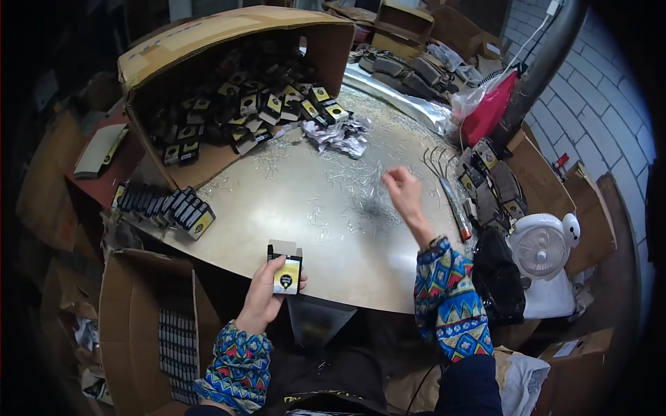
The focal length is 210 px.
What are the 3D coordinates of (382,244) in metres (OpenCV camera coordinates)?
(0.107, 0.070, 0.476)

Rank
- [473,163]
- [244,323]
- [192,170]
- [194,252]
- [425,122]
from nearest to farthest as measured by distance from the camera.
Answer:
[244,323] → [194,252] → [192,170] → [473,163] → [425,122]

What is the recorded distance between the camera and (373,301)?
0.412 metres

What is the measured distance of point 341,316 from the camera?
417mm

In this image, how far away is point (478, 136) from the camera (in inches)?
23.01

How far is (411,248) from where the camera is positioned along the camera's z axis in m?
0.483

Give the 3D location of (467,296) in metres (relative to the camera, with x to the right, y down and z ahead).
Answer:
(0.222, 0.140, 0.290)

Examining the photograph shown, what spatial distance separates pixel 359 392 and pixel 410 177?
0.545 m

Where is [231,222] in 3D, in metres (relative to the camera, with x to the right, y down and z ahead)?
(-0.229, 0.019, 0.431)

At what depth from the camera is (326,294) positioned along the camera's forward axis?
15.93 inches

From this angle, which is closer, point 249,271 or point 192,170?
point 249,271

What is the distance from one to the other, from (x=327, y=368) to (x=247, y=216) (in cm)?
49.6

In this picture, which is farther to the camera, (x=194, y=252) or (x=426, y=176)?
(x=426, y=176)

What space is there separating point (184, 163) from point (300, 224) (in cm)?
36.4

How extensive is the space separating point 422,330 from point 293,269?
0.277 metres

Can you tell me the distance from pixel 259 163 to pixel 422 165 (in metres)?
0.485

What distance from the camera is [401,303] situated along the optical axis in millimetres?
418

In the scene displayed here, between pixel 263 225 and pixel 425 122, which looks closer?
pixel 263 225

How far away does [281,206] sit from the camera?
0.475m

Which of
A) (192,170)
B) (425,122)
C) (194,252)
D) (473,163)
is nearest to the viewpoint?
(194,252)

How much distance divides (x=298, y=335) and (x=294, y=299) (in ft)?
0.356

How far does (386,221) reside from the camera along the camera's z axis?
507mm

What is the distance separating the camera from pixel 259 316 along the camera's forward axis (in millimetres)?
305
